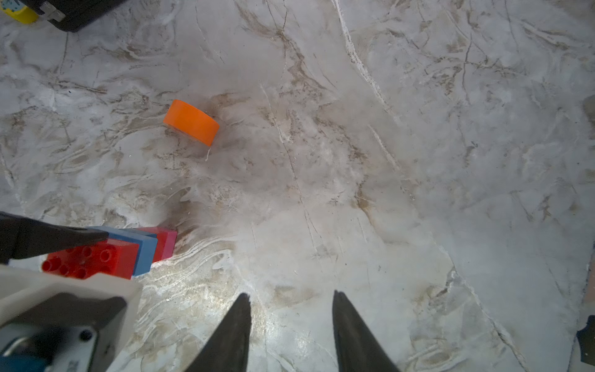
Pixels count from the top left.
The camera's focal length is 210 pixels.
Could you tell me whether the orange dome would fit into a gap 0.7 inches wide? Write 1 for yes and 0 for no.
=> 0
What's the depth of the orange dome in this frame, in inches? Roughly is fine. Reply in plain English.
=> 10 inches from the camera.
